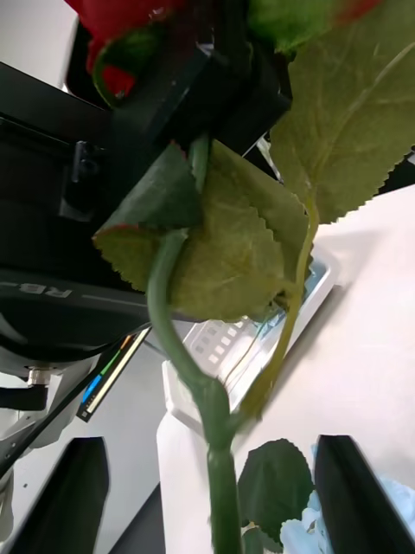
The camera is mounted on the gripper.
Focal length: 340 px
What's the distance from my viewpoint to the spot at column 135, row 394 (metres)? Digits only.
2.446
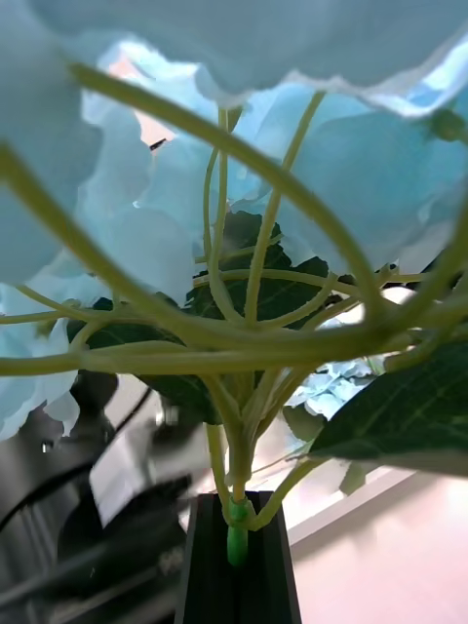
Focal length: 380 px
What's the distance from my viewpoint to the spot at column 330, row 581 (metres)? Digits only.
0.402
